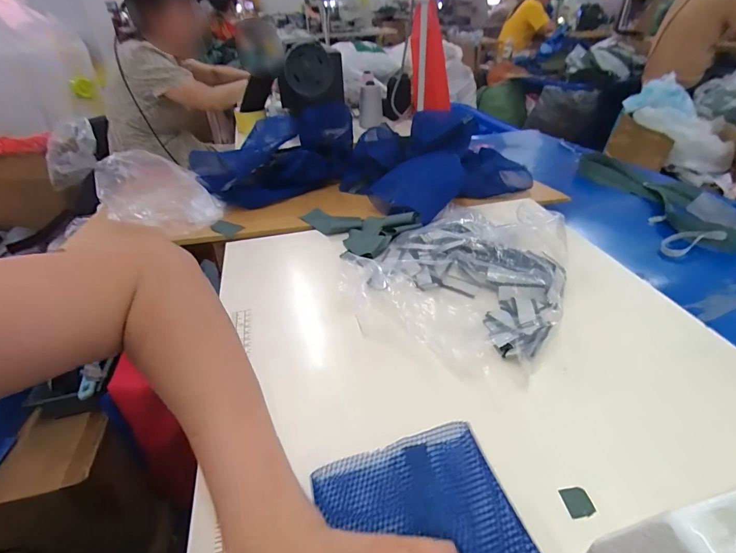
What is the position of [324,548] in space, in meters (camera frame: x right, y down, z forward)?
(-0.026, 0.161, 0.228)

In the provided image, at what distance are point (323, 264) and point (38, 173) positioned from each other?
78.8 centimetres

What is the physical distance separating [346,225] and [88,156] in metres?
0.73

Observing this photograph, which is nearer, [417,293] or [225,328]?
[225,328]

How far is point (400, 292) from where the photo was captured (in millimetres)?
439

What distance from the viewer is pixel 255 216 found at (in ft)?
2.15

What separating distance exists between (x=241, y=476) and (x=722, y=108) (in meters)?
2.56

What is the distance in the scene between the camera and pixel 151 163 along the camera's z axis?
24.00 inches

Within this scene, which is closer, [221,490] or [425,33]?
[221,490]

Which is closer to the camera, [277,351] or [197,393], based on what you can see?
[197,393]

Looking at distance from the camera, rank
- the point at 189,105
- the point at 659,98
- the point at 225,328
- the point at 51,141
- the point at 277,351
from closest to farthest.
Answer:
the point at 225,328 < the point at 277,351 < the point at 51,141 < the point at 189,105 < the point at 659,98

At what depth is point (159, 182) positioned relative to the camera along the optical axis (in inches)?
24.40

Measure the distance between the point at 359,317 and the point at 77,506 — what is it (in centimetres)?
51.3

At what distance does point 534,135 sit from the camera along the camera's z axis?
1.24m

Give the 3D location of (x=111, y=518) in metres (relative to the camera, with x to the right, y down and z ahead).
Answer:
(-0.397, 0.374, 0.598)

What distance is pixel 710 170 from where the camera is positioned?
1.62 metres

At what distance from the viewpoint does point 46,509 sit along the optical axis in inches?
21.03

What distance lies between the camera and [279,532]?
0.749ft

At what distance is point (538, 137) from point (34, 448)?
4.712 ft

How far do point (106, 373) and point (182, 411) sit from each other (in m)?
0.44

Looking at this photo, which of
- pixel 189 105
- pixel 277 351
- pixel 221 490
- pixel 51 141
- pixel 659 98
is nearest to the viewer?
pixel 221 490

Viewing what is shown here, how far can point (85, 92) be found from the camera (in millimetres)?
1519

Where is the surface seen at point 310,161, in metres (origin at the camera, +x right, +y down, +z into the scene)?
(-0.112, -0.223, 0.730)
